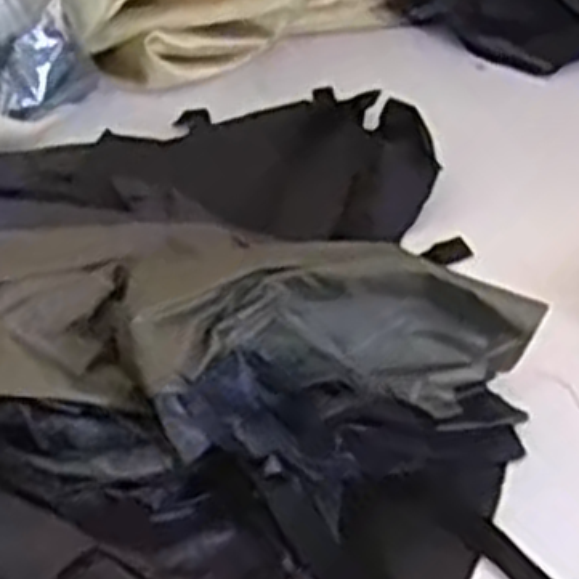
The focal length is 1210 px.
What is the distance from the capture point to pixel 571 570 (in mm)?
664

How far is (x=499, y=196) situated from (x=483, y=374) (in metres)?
0.267

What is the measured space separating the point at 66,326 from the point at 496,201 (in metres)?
0.401

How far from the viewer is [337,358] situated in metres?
0.703

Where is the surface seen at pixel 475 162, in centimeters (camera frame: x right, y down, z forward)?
(15.1, -10.2, 96.7)

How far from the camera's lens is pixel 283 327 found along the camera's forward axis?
0.696 metres

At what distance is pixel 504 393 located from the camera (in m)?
0.771

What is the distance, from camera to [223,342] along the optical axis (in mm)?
668

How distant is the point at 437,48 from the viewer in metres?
1.168

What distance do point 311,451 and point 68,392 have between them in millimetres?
140

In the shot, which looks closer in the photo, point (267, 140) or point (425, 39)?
point (267, 140)

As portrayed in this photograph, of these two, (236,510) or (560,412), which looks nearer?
(236,510)

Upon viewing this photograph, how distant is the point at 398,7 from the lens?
124.2cm

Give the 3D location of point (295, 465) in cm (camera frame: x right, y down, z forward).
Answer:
(0.4, 9.7, 68.4)

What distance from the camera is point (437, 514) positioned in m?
0.697

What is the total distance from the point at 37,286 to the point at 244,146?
32.6 centimetres

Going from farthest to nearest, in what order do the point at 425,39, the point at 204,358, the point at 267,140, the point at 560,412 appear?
the point at 425,39 → the point at 267,140 → the point at 560,412 → the point at 204,358

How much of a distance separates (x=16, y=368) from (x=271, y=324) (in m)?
0.141

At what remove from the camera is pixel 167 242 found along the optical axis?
77.3 centimetres

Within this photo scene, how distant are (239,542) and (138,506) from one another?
0.194 ft

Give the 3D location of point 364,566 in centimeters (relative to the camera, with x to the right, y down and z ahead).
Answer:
(4.1, 14.7, 66.0)

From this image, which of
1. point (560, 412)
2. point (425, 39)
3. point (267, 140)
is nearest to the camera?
point (560, 412)

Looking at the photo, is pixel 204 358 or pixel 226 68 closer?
pixel 204 358
